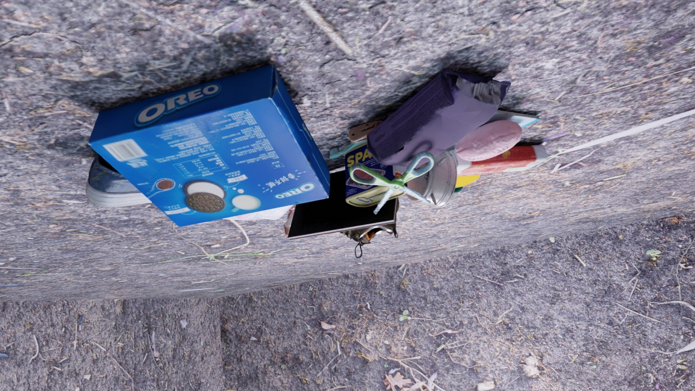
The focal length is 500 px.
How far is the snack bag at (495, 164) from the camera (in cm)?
94.5
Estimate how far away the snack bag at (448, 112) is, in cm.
69.0
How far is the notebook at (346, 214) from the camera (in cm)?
90.2
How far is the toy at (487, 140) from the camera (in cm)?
80.3
